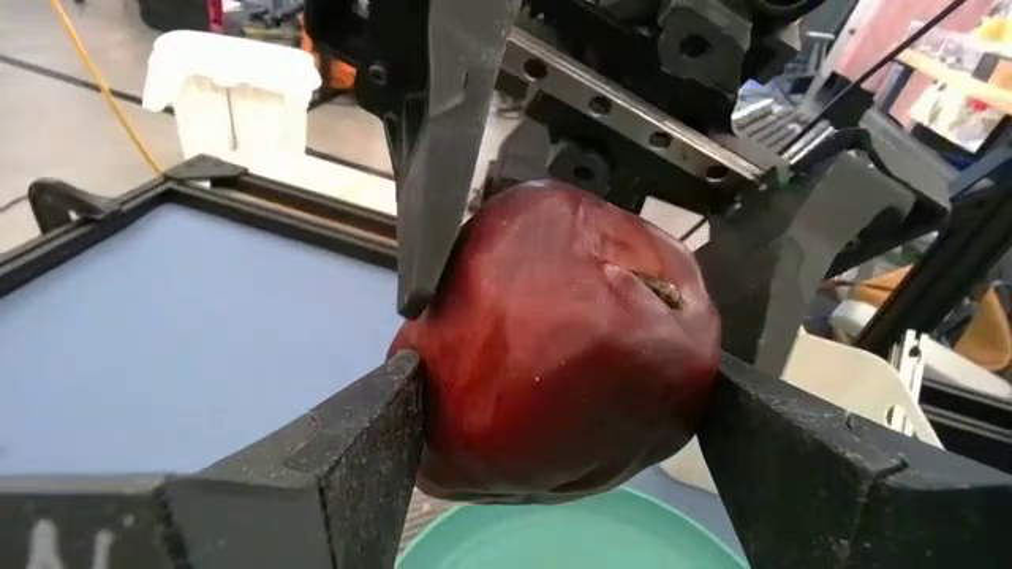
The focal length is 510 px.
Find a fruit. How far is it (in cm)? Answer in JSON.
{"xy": [563, 337], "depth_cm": 8.2}
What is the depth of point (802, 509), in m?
0.070
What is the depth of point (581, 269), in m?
0.086
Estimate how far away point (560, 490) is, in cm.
9.5
